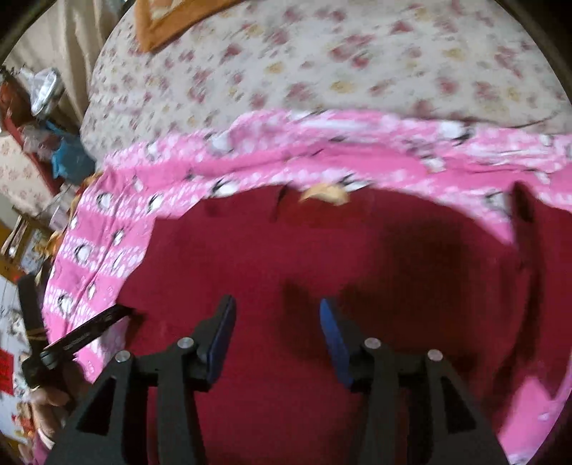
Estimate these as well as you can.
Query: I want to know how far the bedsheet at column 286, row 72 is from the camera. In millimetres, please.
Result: 233
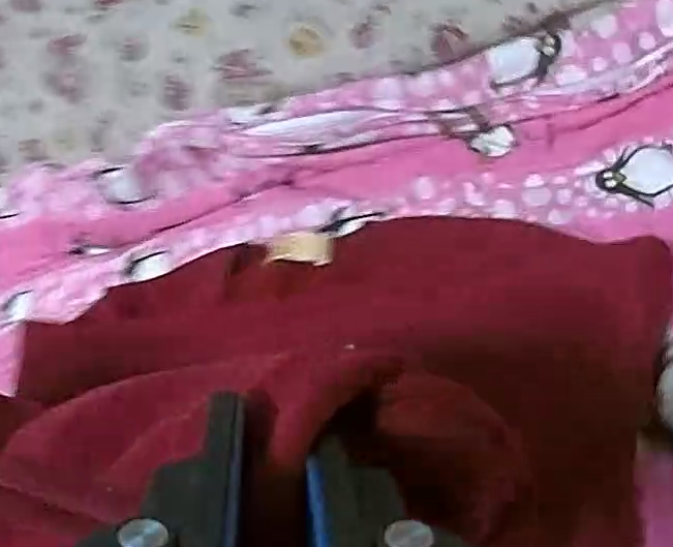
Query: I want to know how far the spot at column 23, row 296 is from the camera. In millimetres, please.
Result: 591
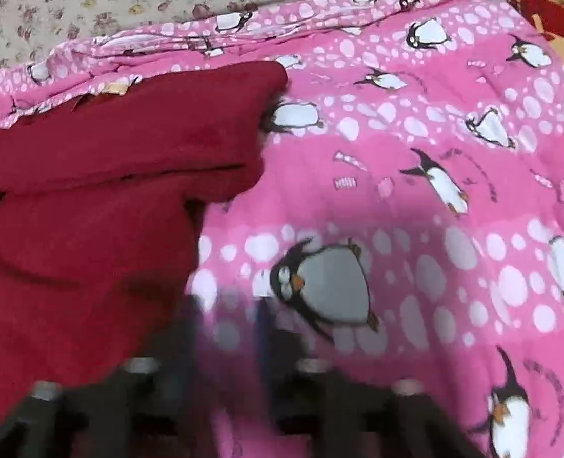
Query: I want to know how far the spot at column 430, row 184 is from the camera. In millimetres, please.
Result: 172
